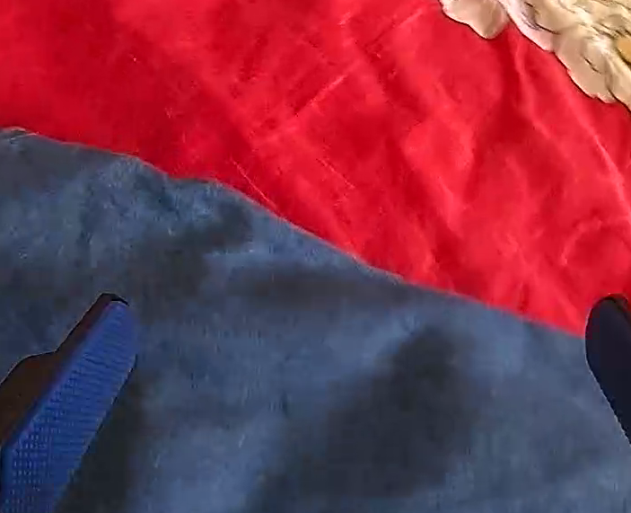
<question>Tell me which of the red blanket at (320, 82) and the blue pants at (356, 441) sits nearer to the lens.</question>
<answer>the blue pants</answer>
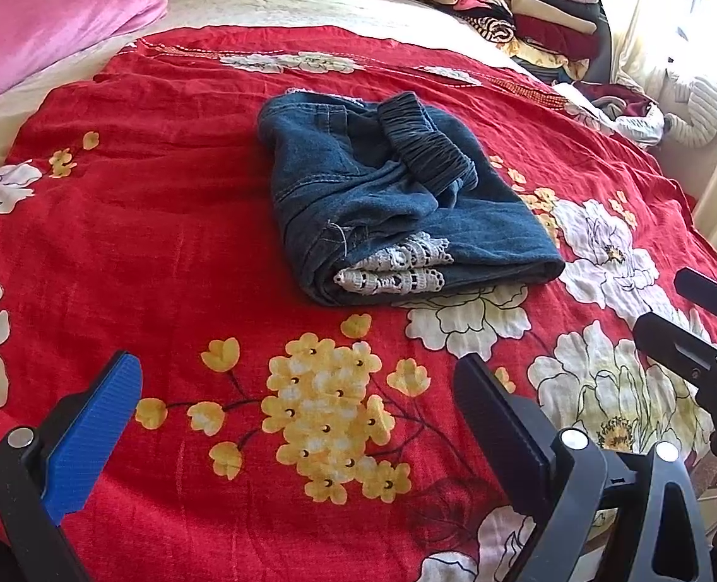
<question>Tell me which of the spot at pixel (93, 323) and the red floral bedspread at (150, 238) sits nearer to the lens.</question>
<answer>the spot at pixel (93, 323)</answer>
